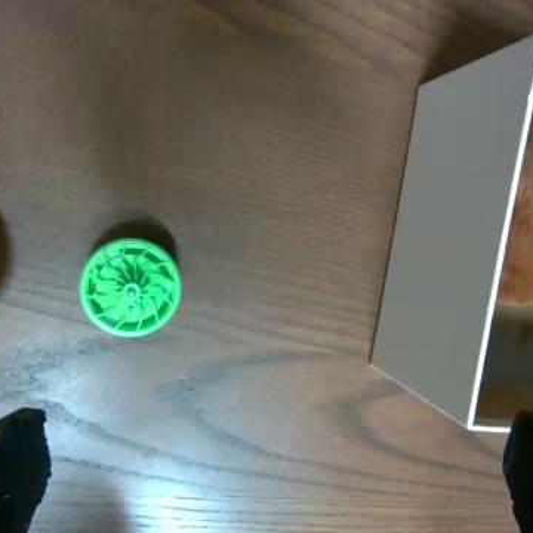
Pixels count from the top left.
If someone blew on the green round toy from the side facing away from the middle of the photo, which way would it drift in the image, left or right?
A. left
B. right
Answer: B. right
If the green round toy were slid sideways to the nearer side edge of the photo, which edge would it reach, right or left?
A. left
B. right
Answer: A. left
